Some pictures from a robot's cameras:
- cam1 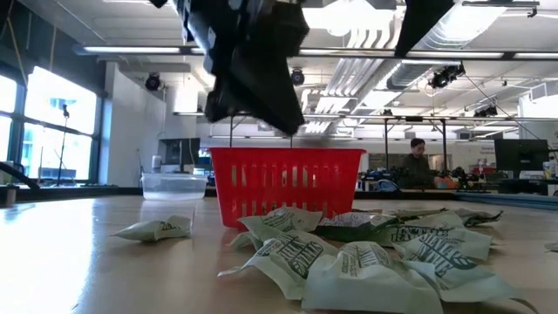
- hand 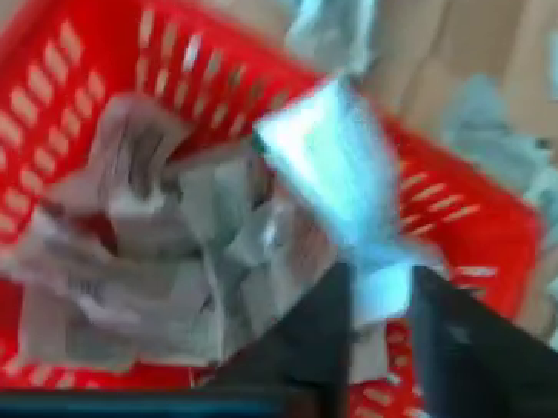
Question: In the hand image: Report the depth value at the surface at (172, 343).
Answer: 0.162 m

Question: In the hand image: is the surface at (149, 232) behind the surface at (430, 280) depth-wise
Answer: Yes

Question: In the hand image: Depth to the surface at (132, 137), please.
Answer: 0.167 m

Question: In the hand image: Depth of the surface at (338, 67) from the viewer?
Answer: 0.194 m

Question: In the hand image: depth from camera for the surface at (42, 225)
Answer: 0.160 m

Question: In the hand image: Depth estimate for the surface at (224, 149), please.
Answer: 0.172 m

